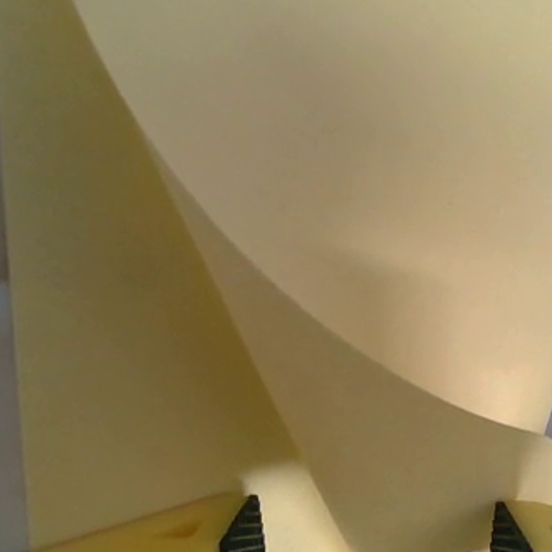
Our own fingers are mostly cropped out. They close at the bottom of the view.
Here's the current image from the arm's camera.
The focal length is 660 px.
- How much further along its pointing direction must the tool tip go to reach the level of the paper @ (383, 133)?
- About 20mm
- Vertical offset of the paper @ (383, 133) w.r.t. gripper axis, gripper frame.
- 52mm up
